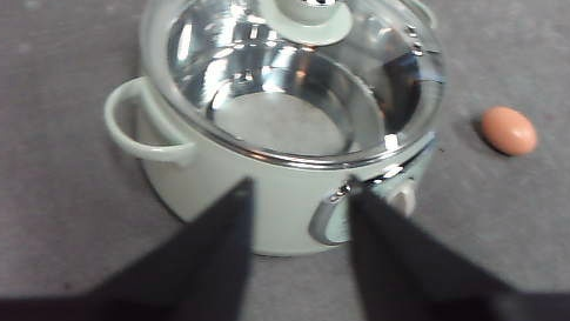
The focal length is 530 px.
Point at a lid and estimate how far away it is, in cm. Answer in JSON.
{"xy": [303, 66], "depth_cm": 52.1}
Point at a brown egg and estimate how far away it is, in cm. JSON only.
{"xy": [509, 131], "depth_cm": 54.2}
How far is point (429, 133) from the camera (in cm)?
38.1
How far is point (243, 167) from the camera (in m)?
0.336
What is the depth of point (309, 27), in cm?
37.6
